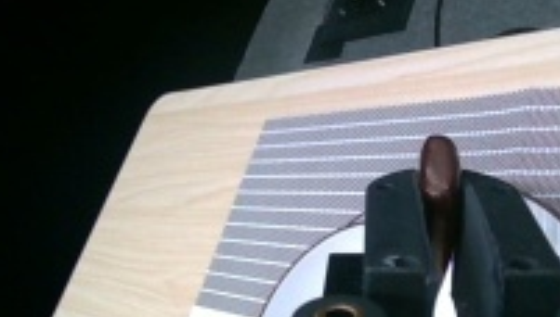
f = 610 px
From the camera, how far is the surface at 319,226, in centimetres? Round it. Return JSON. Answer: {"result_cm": 39}
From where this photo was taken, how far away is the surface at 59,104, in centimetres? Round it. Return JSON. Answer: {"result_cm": 104}
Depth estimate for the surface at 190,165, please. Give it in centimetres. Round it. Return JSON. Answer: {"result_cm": 53}
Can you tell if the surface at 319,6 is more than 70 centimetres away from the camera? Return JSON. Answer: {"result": true}
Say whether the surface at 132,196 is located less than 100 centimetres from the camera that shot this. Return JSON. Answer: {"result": true}
